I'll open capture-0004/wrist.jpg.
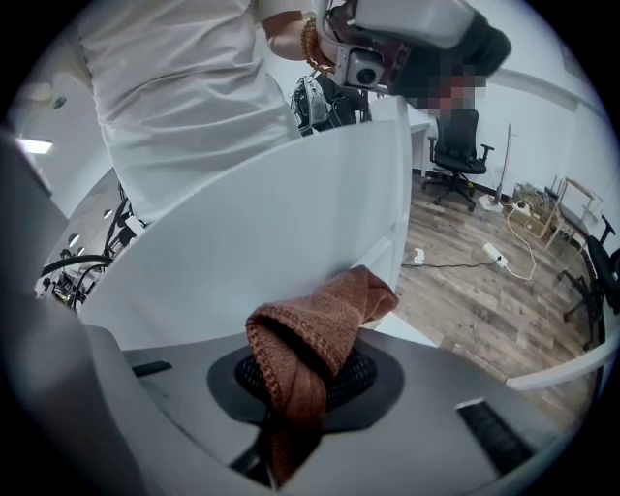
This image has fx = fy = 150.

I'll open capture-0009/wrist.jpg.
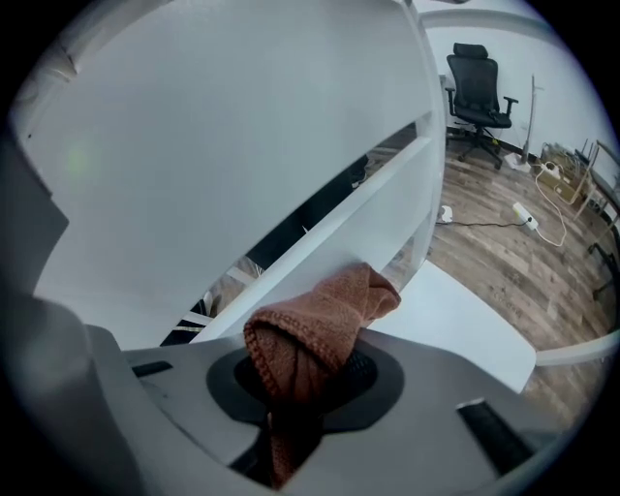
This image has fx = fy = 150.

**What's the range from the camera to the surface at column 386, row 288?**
11.6 cm

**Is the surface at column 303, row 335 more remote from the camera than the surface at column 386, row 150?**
no

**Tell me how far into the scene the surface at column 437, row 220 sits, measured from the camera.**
69.6 cm

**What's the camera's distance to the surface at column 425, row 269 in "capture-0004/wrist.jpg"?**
77.2 cm

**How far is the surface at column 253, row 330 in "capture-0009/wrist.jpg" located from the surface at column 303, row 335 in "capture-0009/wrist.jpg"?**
2.7 cm

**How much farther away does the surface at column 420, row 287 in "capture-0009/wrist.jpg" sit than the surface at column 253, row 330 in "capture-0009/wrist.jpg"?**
19.9 cm

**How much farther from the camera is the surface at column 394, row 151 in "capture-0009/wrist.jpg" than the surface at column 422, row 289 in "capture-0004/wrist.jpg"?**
54.6 cm

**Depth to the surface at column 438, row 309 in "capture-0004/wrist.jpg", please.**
59.5 cm

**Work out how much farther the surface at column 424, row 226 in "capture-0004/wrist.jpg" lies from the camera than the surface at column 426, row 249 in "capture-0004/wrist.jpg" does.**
14.9 cm

